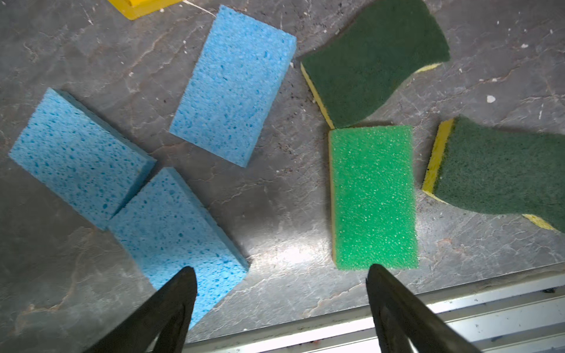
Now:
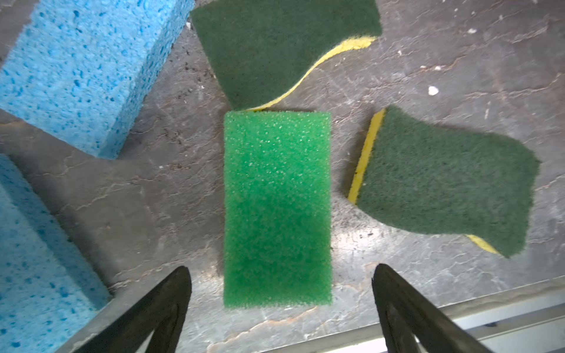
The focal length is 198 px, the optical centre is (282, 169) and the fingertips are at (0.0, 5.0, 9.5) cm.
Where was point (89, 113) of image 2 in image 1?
[235, 136]
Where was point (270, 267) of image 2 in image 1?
[370, 241]
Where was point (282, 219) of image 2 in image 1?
[378, 206]
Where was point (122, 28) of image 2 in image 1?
[254, 75]
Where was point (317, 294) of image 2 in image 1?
[406, 262]
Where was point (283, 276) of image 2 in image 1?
[380, 248]
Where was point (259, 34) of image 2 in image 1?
[357, 72]
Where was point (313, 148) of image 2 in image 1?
[399, 152]
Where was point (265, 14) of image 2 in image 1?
[361, 57]
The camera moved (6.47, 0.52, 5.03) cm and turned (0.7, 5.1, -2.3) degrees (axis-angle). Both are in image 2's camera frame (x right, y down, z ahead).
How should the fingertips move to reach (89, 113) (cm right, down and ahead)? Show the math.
Same point in image 1: (235, 136)
Lens distortion: small
Corrected for the turn = (235, 136) rotated by (-0.7, -5.1, 2.3) degrees = (217, 135)
Shift in x = 217 - 89 = 128 px
Pixels from centre = 217 - 282 = -65 px
Depth = (focal length · move right - pixels from centre · move ahead) / shift = (198 · 6.47 - (-65) · 5.03) / 128 = (1281.06 - (-326.95)) / 128 = 1608.01 / 128 = 12.6 cm
Right of the camera ≈ -12.3 cm
Down from the camera ≈ -3.3 cm
Offset = (right, down, depth) - fingertips = (-12.3, -3.3, 12.6) - (0.0, 5.0, 9.5) = (-12.3, -8.3, 3.1) cm
Between the fingers? no
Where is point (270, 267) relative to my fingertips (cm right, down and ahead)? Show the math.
Same point in image 1: (370, 241)
Lens distortion: small
Corrected for the turn = (370, 241) rotated by (-0.7, -5.1, 2.3) degrees = (347, 244)
Shift in x = 347 - 270 = 77 px
Pixels from centre = 347 - 282 = 65 px
Depth = (focal length · move right - pixels from centre · move ahead) / shift = (198 · 6.47 - 65 · 5.03) / 77 = (1281.06 - 326.95) / 77 = 954.11 / 77 = 12.4 cm
Right of the camera ≈ -0.7 cm
Down from the camera ≈ 5.8 cm
Offset = (right, down, depth) - fingertips = (-0.7, 5.8, 12.4) - (0.0, 5.0, 9.5) = (-0.7, 0.8, 2.9) cm
Between the fingers? no
